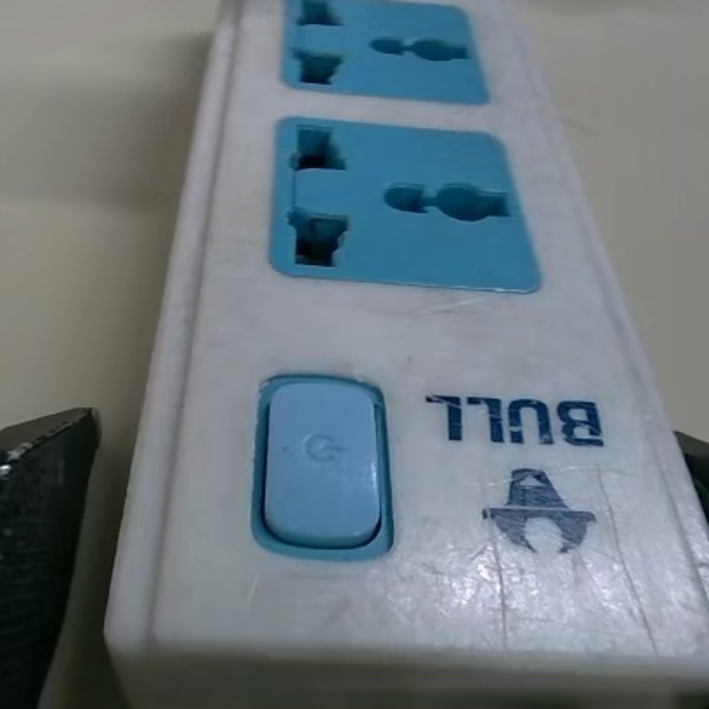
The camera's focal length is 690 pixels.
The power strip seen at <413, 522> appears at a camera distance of 7 centimetres.
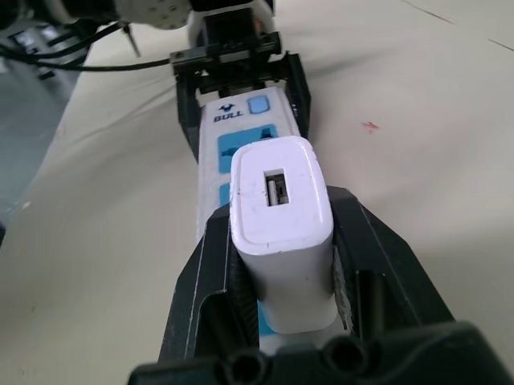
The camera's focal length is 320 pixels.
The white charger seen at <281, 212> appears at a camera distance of 8 centimetres.
